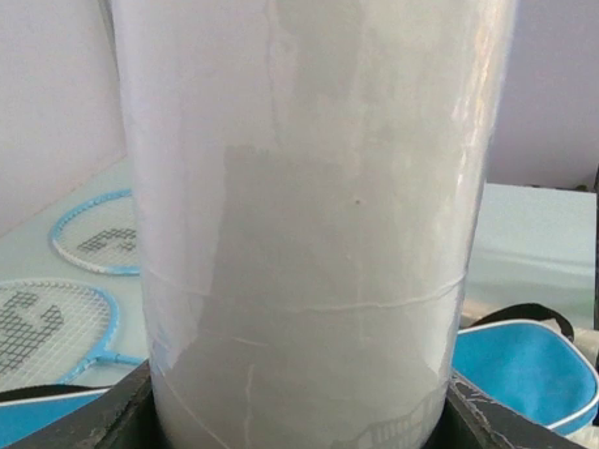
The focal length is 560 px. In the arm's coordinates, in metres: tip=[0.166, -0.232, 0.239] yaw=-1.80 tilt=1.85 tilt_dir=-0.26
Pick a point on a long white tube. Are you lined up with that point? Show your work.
Long white tube: at (312, 89)
Spot straight below the gripper: below the image
Error right in the image: about 0.009 m
Error up in the image: about -0.045 m, ignoring height (the point only appears above the landing spot because of the viewpoint)
Image right, in the arm's axes = (cos(yaw), sin(yaw)) = (cos(-1.80), sin(-1.80)) = (-0.227, -0.974)
Image up, in the arm's axes = (-sin(yaw), cos(yaw)) = (0.974, -0.227)
Move = error right * image right + error up * image up = 0.009 * (-0.227, -0.974) + (-0.045) * (0.974, -0.227) = (-0.046, 0.001) m
New position = tip + move = (0.166, -0.232) + (-0.046, 0.001) = (0.120, -0.231) m
Distance to move = sqrt((-0.046)^2 + 0.001^2) = 0.046 m
Lined up (within 0.02 m)? 0.046 >= 0.02, so no
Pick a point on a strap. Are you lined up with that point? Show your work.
Strap: at (523, 311)
Spot straight below the gripper: below the image
Error right in the image: about 0.160 m
Error up in the image: about 0.256 m
Image right, in the arm's axes = (cos(yaw), sin(yaw)) = (cos(-1.80), sin(-1.80)) = (-0.227, -0.974)
Image up, in the arm's axes = (-sin(yaw), cos(yaw)) = (0.974, -0.227)
Move = error right * image right + error up * image up = 0.160 * (-0.227, -0.974) + 0.256 * (0.974, -0.227) = (0.213, -0.214) m
New position = tip + move = (0.166, -0.232) + (0.213, -0.214) = (0.379, -0.446) m
Distance to move = sqrt(0.213^2 + (-0.214)^2) = 0.302 m
Lined up (within 0.02 m)? 0.302 >= 0.02, so no
